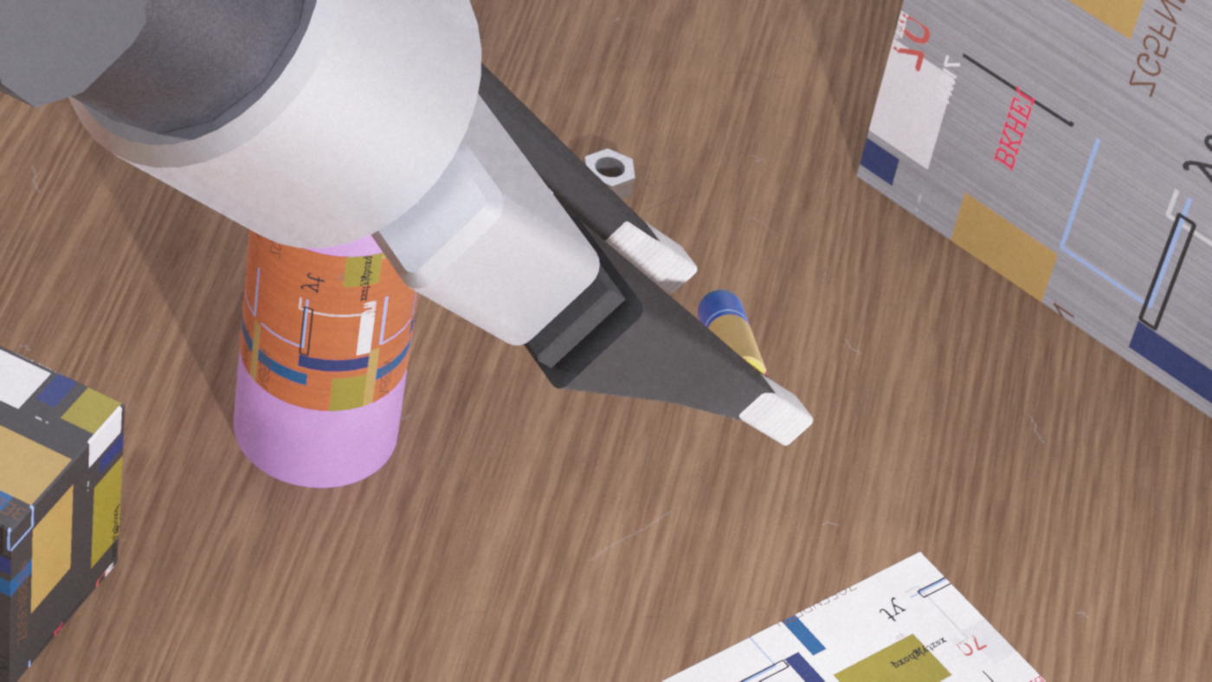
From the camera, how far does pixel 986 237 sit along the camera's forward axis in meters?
1.239

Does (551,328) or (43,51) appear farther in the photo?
(551,328)

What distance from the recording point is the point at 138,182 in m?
1.210

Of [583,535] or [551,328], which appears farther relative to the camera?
[583,535]

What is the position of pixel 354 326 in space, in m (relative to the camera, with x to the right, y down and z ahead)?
(-0.086, -0.005, 1.056)

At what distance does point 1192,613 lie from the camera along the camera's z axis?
3.704 ft

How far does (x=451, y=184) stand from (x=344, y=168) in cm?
2.5

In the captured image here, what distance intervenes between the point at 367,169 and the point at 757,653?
575 millimetres

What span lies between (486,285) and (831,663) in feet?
1.808

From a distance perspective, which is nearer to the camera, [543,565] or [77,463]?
[77,463]

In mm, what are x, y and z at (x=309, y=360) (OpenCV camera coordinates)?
(-102, 7, 1066)

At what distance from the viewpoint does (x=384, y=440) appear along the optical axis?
1.113 meters

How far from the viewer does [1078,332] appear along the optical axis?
1.227 m

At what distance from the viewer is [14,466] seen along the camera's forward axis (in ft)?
3.248

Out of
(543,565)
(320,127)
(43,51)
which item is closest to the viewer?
(43,51)

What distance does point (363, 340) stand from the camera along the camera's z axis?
106.2 centimetres

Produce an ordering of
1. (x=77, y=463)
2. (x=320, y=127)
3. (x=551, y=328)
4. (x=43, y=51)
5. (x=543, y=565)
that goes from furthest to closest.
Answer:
(x=543, y=565) → (x=77, y=463) → (x=551, y=328) → (x=320, y=127) → (x=43, y=51)

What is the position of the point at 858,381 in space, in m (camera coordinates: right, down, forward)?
(0.097, 0.015, 1.189)

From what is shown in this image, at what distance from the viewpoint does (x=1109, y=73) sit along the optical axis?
115.5 centimetres

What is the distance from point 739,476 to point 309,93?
644mm

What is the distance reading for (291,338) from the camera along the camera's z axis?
1.061 metres

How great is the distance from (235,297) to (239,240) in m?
0.032

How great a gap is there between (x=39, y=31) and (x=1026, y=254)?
0.812m
